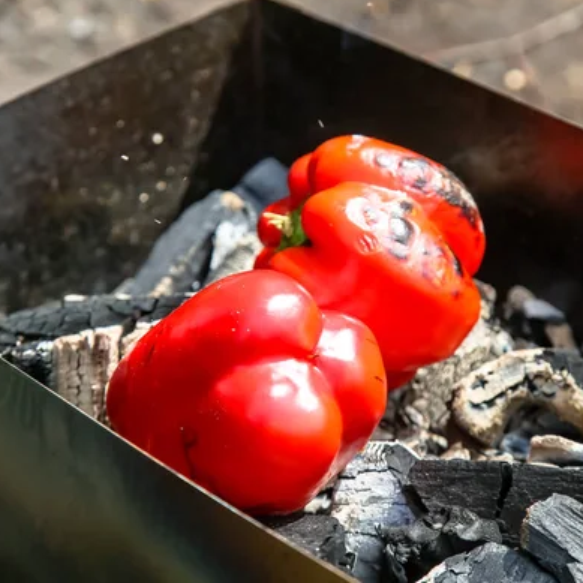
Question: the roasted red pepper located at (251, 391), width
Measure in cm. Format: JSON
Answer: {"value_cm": 9.1}

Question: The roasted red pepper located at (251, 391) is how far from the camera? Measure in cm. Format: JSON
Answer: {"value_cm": 54.5}

